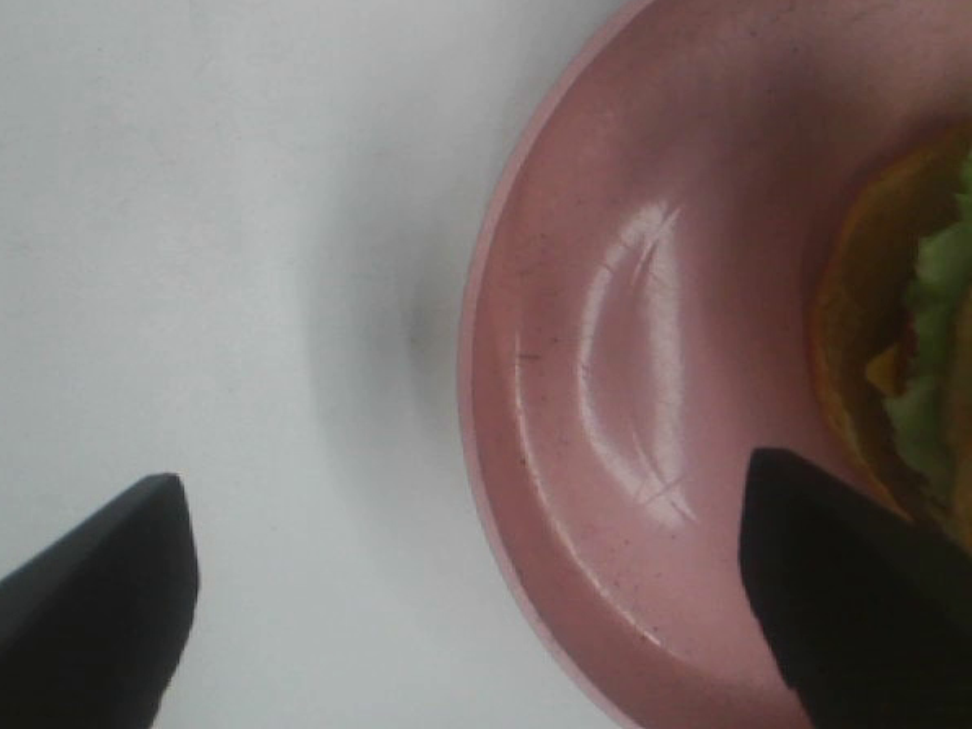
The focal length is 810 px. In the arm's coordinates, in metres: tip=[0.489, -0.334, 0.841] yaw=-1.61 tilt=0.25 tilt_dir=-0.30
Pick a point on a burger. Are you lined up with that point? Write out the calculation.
Burger: pixel (891, 322)
Going straight down, the gripper lands at: (422, 390)
Gap right in the picture ≈ 0.107 m
Gap up in the picture ≈ 0.020 m
Picture right, in the arm's axes = (cos(yaw), sin(yaw)) = (cos(-1.61), sin(-1.61)) = (-0.039, -0.999)
Picture up, in the arm's axes = (-sin(yaw), cos(yaw)) = (0.999, -0.039)
Move = gap right × picture right + gap up × picture up = 0.107 × (-0.039, -0.999) + 0.020 × (0.999, -0.039) = (0.016, -0.108) m
Goal = tip + move = (0.489, -0.334) + (0.016, -0.108) = (0.505, -0.442) m
Length of the move = √(0.016² + (-0.108)²) = 0.109 m
Lined up (within 0.02 m)? 0.109 ≥ 0.02, so no
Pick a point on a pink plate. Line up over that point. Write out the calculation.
Pink plate: pixel (680, 183)
Going straight down, the gripper lands at: (422, 390)
Gap right in the picture ≈ 0.063 m
Gap up in the picture ≈ 0.053 m
Picture right, in the arm's axes = (cos(yaw), sin(yaw)) = (cos(-1.61), sin(-1.61)) = (-0.039, -0.999)
Picture up, in the arm's axes = (-sin(yaw), cos(yaw)) = (0.999, -0.039)
Move = gap right × picture right + gap up × picture up = 0.063 × (-0.039, -0.999) + 0.053 × (0.999, -0.039) = (0.050, -0.065) m
Goal = tip + move = (0.489, -0.334) + (0.050, -0.065) = (0.539, -0.399) m
Length of the move = √(0.050² + (-0.065)²) = 0.082 m
Lined up to begin with (within 0.02 m)? 0.082 ≥ 0.02, so no
